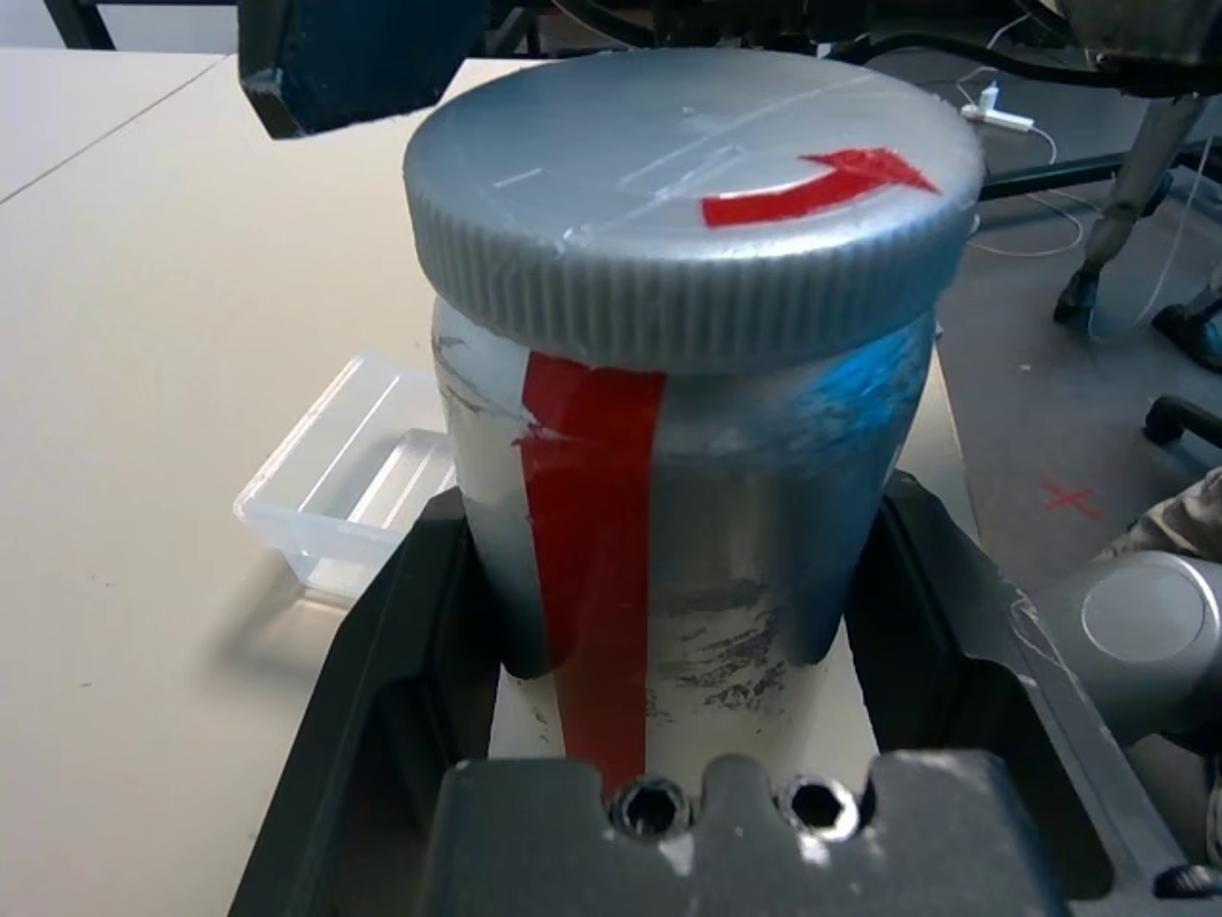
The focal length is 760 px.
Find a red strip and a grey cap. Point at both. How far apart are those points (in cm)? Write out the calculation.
Red strip: pixel (587, 453), depth ≈ 7.4 cm
Grey cap: pixel (715, 209), depth ≈ 6.6 cm
Difference across the image ≈ 2.4 cm
Depth difference = 7.4 - 6.6 = 0.8 cm
Total distance = √(difference across the image² + depth difference²) = √(2.4² + 0.8²) = 2.5 cm
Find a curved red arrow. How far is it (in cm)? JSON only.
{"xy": [860, 170], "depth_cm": 7.1}
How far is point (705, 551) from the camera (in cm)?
8.1
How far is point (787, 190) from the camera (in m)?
0.068
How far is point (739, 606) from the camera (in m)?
0.088
